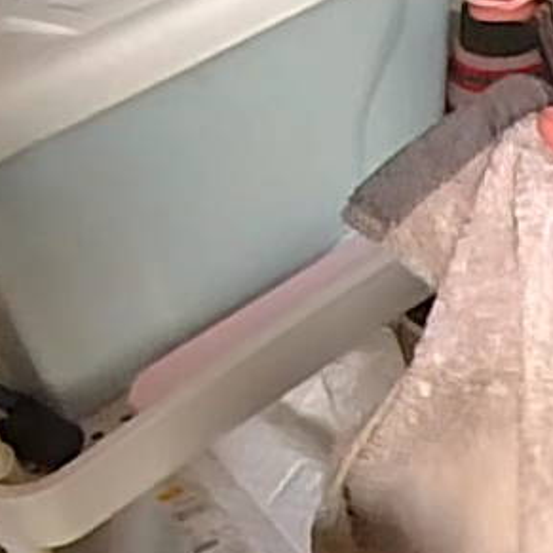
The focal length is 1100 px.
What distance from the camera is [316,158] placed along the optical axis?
1.625ft

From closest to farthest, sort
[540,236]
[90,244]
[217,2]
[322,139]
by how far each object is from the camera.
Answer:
[540,236] < [217,2] < [90,244] < [322,139]

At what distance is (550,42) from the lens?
0.512m

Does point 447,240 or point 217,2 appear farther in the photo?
point 217,2

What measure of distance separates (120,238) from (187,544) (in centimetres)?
30.8

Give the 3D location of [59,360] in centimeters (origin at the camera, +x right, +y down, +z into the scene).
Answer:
(-8.7, 3.4, 45.2)

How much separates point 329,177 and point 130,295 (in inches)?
4.24

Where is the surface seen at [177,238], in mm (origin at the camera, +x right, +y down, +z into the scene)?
(-42, -16, 471)

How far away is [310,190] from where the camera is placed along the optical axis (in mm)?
501

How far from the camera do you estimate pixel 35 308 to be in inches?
17.23

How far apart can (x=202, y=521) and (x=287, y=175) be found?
0.305 meters

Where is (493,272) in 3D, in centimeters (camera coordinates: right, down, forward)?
(5.7, -0.1, 28.5)

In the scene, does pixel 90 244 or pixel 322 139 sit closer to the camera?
pixel 90 244

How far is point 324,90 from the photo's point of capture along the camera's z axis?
1.568 ft

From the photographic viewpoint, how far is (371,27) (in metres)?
0.473

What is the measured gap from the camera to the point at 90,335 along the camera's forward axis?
459 millimetres

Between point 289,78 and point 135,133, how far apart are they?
0.239ft

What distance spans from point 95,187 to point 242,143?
0.225 feet

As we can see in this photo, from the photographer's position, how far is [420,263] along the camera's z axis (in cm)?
31.1

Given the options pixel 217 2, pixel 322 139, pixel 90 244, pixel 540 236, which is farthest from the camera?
pixel 322 139

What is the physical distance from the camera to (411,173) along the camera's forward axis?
29.6 cm

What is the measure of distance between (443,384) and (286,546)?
429 millimetres
